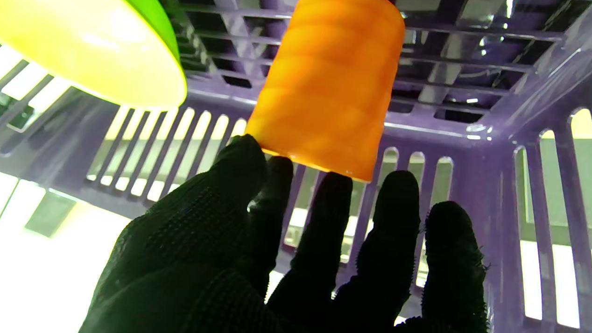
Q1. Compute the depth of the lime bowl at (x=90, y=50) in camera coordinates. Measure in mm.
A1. about 199 millimetres

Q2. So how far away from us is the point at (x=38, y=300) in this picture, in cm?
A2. about 54.1 centimetres

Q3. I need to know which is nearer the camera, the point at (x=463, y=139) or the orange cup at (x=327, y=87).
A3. the orange cup at (x=327, y=87)

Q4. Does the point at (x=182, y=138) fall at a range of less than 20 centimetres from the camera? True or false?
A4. false

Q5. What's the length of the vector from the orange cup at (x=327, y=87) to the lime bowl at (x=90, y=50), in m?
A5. about 0.206 metres

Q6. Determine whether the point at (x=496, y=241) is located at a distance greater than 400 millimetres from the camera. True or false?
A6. false

